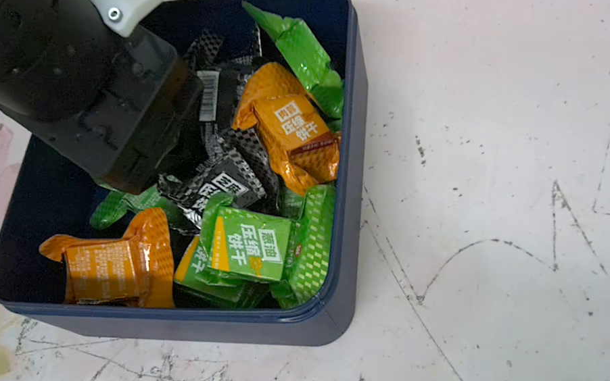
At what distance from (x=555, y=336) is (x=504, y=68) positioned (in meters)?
0.162

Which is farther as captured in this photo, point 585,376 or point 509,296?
point 509,296

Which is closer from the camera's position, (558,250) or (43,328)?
(558,250)

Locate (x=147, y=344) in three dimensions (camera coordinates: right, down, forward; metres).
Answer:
(-0.092, 0.086, 0.265)

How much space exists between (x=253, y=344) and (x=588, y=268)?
0.183m

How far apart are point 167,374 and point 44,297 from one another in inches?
3.23

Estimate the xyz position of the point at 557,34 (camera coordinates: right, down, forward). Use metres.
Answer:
(0.163, -0.091, 0.298)

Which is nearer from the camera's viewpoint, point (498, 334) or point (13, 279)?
point (498, 334)

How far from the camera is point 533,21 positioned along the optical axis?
1.011ft

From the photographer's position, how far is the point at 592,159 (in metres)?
0.253

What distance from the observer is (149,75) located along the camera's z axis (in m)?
0.222

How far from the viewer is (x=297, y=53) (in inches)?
10.64

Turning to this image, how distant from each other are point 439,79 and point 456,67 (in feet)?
0.044

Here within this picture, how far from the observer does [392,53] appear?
323 millimetres

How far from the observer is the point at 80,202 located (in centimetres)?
30.7

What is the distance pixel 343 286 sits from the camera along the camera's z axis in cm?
21.3

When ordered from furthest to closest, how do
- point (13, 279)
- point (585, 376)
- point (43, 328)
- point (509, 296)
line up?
point (43, 328)
point (13, 279)
point (509, 296)
point (585, 376)

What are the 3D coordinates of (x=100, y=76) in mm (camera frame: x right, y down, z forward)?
(-89, -45, 216)

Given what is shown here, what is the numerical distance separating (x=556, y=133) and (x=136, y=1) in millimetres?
231

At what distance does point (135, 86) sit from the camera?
0.221 metres

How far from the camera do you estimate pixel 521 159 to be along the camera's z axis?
0.264 m

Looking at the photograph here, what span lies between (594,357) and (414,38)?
0.218 metres

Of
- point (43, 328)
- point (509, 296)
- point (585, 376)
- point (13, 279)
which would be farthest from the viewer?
point (43, 328)
